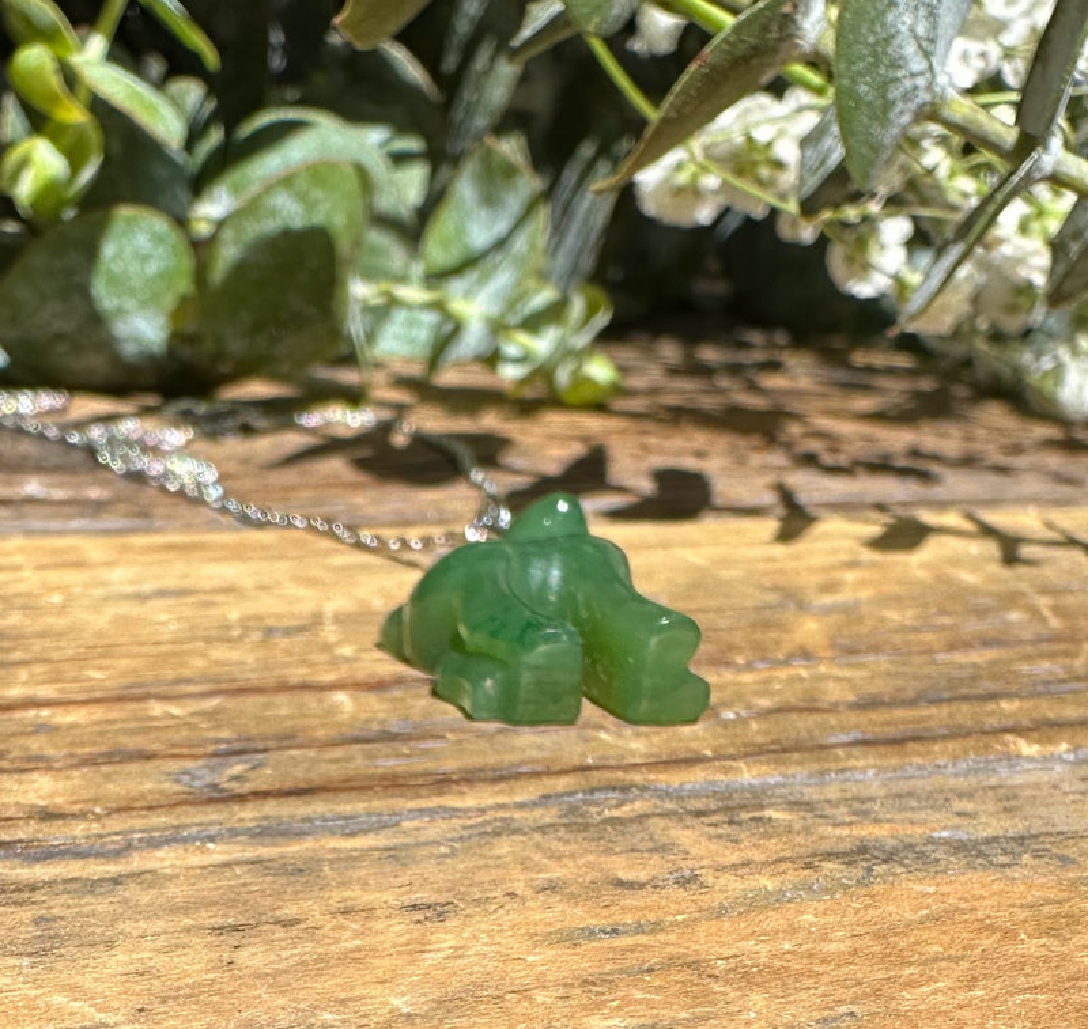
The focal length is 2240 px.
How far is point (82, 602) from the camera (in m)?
0.17
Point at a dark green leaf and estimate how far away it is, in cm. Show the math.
Location: (283, 273)
Opposite edges: (231, 374), (337, 165)
Apparent size = sqrt((337 - 231)**2 + (374 - 165)**2) = 234 px
True size ~ 2.2 cm
Depth = focal length * true size / apparent size = 2240 * 2.2 / 234 = 21.1 cm
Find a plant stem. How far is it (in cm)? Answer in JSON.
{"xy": [620, 78], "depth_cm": 18.2}
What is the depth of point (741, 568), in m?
0.18
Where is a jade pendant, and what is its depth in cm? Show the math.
Location: (547, 630)
Opposite edges: (408, 600), (705, 681)
Apparent size = sqrt((705 - 408)**2 + (681 - 600)**2) = 308 px
True size ~ 2.1 cm
Depth = focal length * true size / apparent size = 2240 * 2.1 / 308 = 15.3 cm
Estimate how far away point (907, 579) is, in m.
0.18
